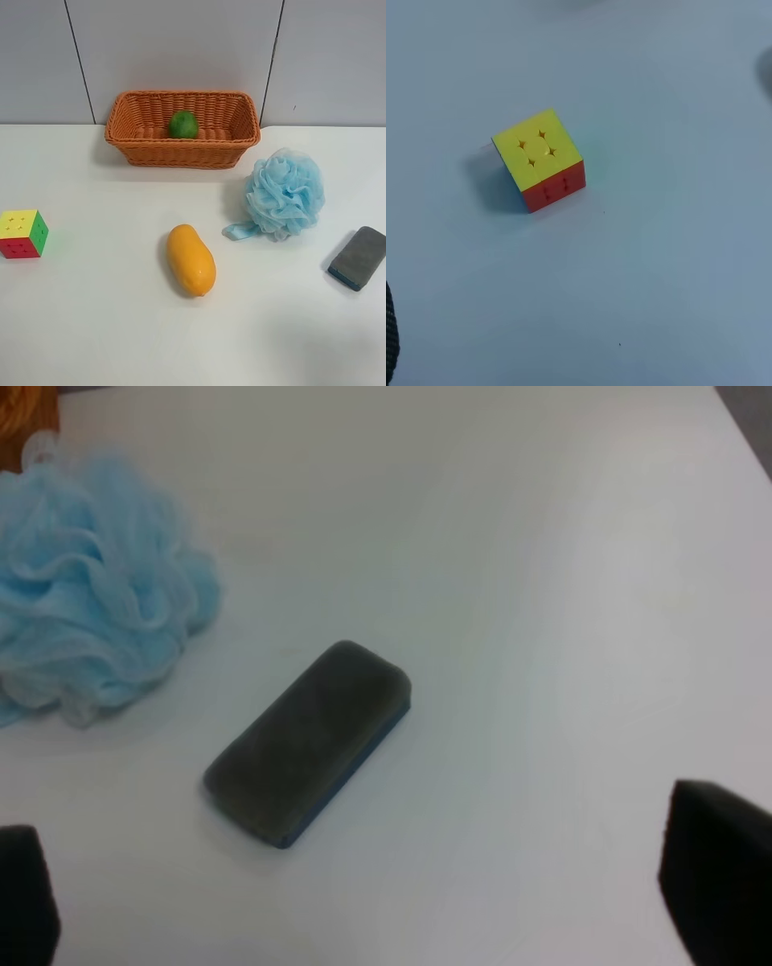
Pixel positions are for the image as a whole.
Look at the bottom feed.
Measured side to side, is the sponge @ [309, 742] larger than 40 millimeters? True or false?
True.
What's the span of the sponge @ [309, 742] along its longest direction (millimetres)? Number only.
110
